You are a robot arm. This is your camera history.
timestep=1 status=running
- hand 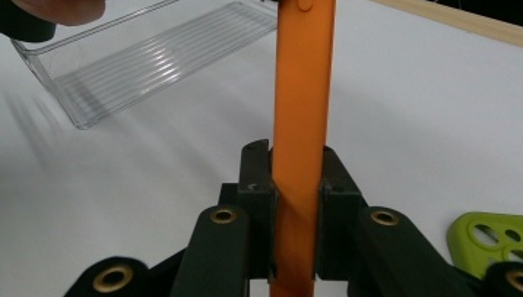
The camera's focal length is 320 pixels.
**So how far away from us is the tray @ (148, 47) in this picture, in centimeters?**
It's 34.7 centimetres away.

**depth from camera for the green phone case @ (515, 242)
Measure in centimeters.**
It's roughly 17.4 centimetres from the lens.

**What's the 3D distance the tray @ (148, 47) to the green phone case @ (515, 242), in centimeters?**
Best guess: 35.4 centimetres.

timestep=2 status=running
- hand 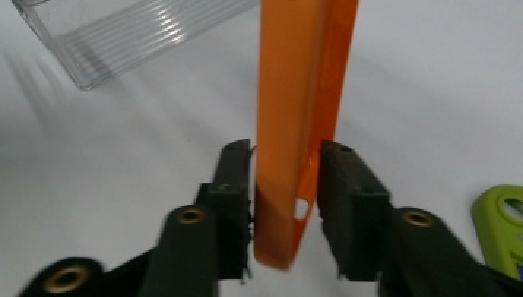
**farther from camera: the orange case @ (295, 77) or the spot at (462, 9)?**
Farther: the spot at (462, 9)

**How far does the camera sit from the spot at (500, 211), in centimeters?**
Around 15.7 centimetres.

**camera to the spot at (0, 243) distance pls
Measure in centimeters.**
Estimated at 17.4 centimetres.

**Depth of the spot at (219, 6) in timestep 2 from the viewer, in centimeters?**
Approximately 31.7 centimetres.

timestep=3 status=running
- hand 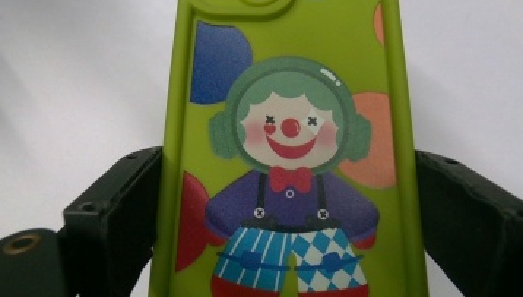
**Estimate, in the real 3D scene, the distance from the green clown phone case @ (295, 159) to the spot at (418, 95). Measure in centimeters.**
Just about 13.6 centimetres.

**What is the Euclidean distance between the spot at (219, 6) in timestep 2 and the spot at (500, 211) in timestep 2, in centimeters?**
It comes to 28.5 centimetres.

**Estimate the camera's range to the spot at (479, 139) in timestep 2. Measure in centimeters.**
That's 20.0 centimetres.

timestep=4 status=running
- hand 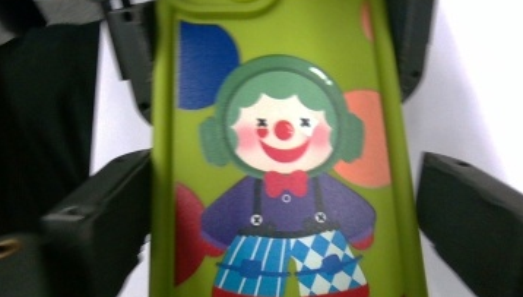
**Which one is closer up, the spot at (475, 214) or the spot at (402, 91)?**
The spot at (475, 214) is closer.

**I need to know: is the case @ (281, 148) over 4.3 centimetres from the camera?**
Yes.

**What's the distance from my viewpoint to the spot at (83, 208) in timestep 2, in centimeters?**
Depth: 18.4 centimetres.

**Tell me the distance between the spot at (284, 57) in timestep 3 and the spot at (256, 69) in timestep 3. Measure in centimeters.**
0.9 centimetres or so.

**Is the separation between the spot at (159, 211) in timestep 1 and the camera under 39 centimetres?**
Yes.

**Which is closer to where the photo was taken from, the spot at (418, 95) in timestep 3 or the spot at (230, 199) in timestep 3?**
The spot at (230, 199) in timestep 3 is closest.

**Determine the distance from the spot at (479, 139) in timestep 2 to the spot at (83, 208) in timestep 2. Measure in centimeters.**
Somewhere around 24.4 centimetres.

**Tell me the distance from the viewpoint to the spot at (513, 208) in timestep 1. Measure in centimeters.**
That's 19.4 centimetres.

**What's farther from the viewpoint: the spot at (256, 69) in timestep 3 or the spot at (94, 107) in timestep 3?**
The spot at (94, 107) in timestep 3.

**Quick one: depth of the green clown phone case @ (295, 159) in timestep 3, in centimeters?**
Close to 8.4 centimetres.

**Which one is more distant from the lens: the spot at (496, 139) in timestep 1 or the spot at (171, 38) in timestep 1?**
The spot at (171, 38) in timestep 1, by depth.

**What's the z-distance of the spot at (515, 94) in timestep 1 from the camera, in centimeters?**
Roughly 26.5 centimetres.

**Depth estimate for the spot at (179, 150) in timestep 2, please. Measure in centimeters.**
I'd say 20.7 centimetres.

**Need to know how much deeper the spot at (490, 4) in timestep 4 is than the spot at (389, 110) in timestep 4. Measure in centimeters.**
It's 13.0 centimetres deeper.

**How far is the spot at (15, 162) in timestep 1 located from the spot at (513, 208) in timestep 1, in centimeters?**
Around 34.5 centimetres, point to point.

